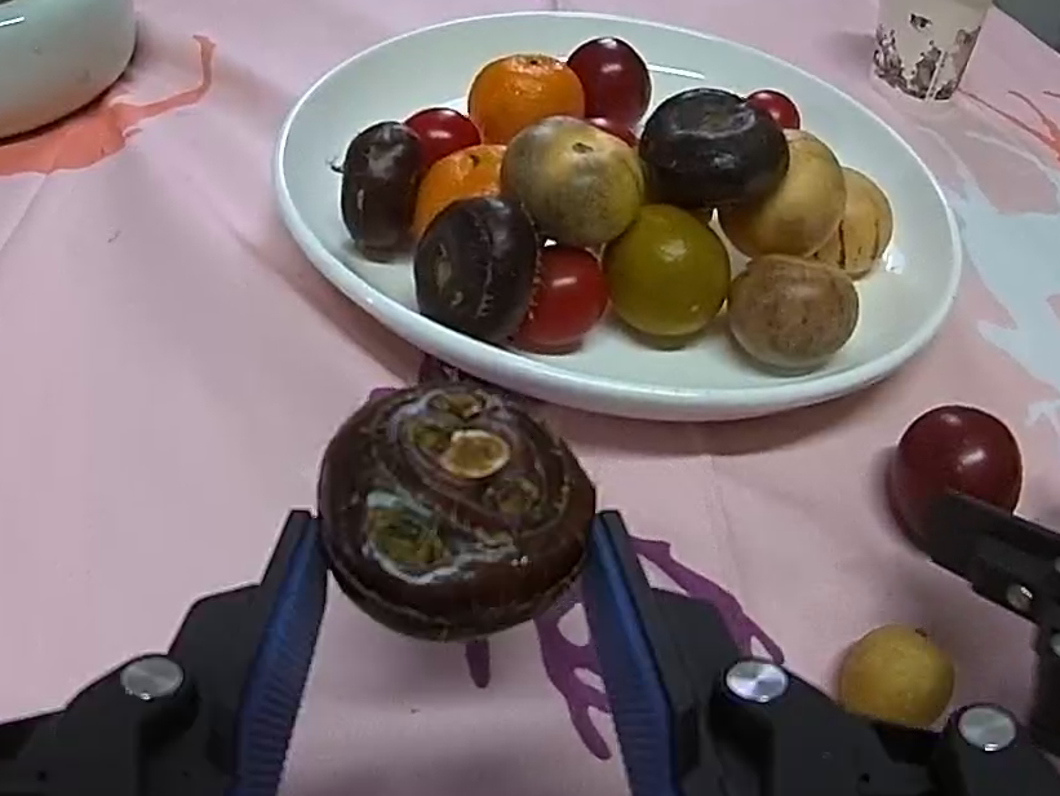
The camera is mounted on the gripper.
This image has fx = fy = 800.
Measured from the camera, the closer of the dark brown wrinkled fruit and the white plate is the dark brown wrinkled fruit.
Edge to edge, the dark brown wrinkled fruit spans 39 millimeters.
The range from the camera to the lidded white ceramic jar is 312 millimeters.
